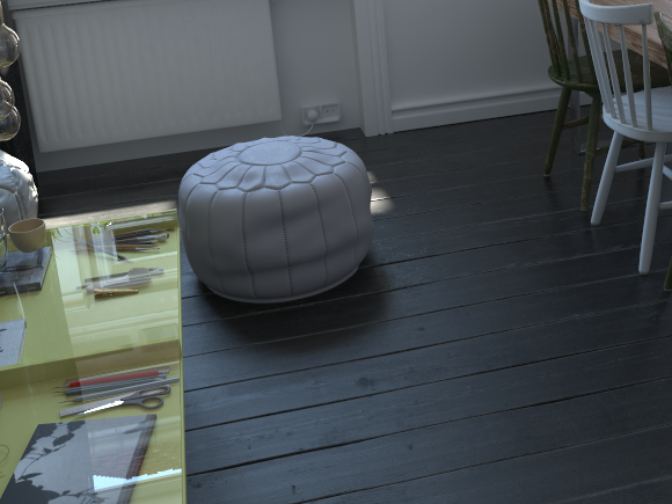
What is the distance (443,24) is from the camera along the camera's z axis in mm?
4294

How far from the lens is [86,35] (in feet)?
13.5

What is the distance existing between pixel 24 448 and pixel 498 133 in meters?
7.77

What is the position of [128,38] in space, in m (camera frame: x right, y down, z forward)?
(-0.84, -0.86, 4.14)

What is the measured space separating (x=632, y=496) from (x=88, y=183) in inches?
107

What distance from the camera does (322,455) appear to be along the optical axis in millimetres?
2471

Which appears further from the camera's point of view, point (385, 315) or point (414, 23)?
point (414, 23)

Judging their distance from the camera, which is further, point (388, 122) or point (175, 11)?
point (388, 122)

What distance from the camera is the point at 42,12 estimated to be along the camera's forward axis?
404 centimetres

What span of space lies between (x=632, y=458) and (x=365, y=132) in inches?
93.3

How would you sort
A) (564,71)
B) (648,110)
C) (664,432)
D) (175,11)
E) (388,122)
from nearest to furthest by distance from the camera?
(664,432) → (648,110) → (564,71) → (175,11) → (388,122)

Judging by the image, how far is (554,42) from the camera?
3.42m

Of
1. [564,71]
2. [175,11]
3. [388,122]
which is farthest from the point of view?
[388,122]

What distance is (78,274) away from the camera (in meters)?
10.9

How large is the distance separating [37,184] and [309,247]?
161 cm

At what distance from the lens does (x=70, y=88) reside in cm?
419

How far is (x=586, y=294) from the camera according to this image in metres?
2.99

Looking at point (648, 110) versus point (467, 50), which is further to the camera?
point (467, 50)

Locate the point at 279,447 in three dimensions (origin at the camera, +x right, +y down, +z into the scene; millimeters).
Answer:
(-127, 449, 2518)

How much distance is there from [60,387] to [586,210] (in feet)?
26.9

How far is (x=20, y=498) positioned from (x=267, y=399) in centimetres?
860

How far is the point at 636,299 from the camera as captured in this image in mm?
2940

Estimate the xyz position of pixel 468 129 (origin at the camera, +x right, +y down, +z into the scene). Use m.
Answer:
(0.57, -0.53, 4.39)
